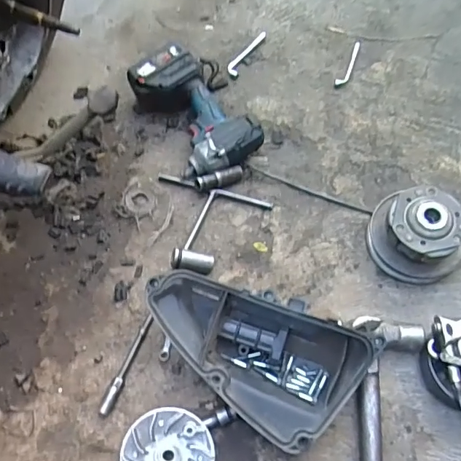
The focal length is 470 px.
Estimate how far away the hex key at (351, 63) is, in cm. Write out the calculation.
Edge pixels: (360, 42), (336, 87)
Physical size across the line of sight ~ 9.6 cm
Size in the image = sqrt((360 - 336)**2 + (87 - 42)**2) = 51 px
Depth = focal length * physical size / size in the image = 470 * 9.6 / 51 = 88.5 cm
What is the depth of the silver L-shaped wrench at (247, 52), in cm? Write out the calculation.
Edge pixels: (263, 31), (230, 76)
Physical size across the line of sight ~ 10.5 cm
Size in the image = sqrt((263 - 230)**2 + (76 - 31)**2) = 56 px
Depth = focal length * physical size / size in the image = 470 * 10.5 / 56 = 88.1 cm
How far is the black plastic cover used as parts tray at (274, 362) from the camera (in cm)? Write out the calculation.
Edge pixels: (149, 279), (333, 420)
Physical size across the line of sight ~ 29.6 cm
Size in the image = sqrt((333 - 149)**2 + (420 - 279)**2) = 232 px
Depth = focal length * physical size / size in the image = 470 * 29.6 / 232 = 60.0 cm
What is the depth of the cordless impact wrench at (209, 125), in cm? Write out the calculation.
Edge pixels: (157, 49), (236, 166)
Physical size across the line of sight ~ 23.5 cm
Size in the image = sqrt((236 - 157)**2 + (166 - 49)**2) = 141 px
Depth = focal length * physical size / size in the image = 470 * 23.5 / 141 = 78.3 cm
